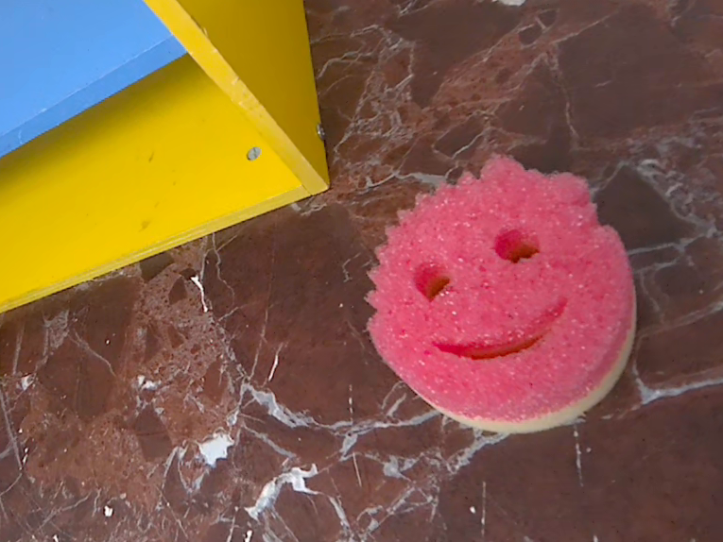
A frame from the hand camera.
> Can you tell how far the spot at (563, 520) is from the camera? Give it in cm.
28.7 cm
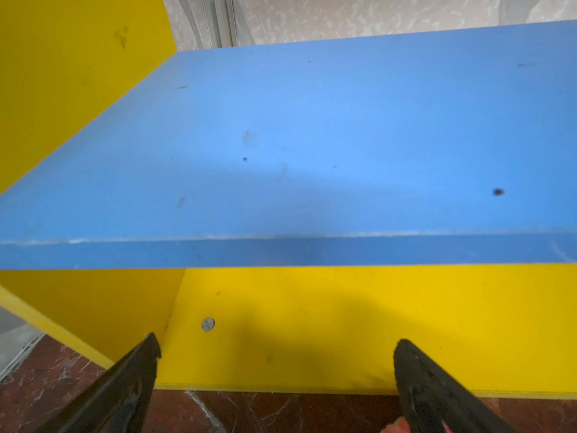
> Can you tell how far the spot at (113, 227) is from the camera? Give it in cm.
6.5 cm
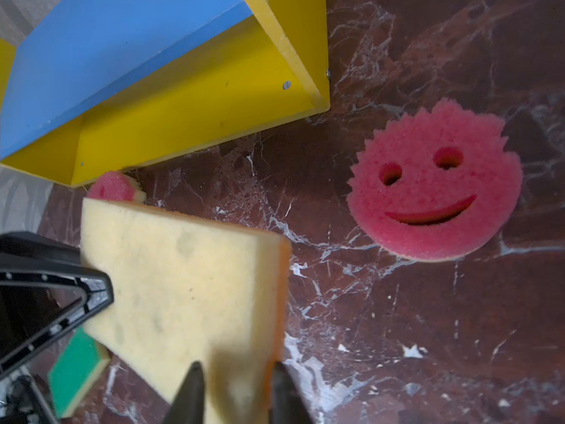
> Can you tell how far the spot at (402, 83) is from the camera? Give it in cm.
28.1 cm
